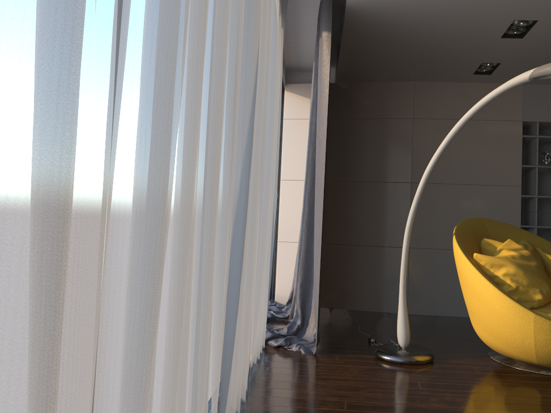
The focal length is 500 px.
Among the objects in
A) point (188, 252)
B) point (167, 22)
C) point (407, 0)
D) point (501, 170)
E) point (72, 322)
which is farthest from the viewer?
point (501, 170)

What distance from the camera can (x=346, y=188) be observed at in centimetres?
542

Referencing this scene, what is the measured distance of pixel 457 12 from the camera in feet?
11.6

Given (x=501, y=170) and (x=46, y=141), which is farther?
(x=501, y=170)

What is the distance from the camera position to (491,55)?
4314mm

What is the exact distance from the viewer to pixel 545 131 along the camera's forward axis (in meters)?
5.33

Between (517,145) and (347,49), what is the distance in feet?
7.01

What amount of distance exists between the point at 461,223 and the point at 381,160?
182 centimetres

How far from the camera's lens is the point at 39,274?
0.52m

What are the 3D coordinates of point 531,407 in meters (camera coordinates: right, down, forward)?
(1.30, 1.02, 2.42)

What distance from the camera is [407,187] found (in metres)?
5.20

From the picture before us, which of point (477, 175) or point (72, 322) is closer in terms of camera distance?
point (72, 322)

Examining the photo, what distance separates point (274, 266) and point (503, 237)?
2673mm

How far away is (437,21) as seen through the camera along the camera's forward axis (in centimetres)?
372

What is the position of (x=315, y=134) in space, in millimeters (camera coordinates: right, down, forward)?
(311, -560, 3873)

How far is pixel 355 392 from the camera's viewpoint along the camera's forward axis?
263 centimetres

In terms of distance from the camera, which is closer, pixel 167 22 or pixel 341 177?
pixel 167 22

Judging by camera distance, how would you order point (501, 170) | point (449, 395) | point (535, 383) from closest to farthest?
point (449, 395) → point (535, 383) → point (501, 170)

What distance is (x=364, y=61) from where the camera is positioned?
15.6 ft

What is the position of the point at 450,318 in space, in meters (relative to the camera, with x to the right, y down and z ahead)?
(1.79, 1.15, 4.96)

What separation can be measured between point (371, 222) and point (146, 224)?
182 inches

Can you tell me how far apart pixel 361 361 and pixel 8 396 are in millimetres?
2973

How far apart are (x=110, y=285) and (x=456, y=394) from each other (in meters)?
2.34
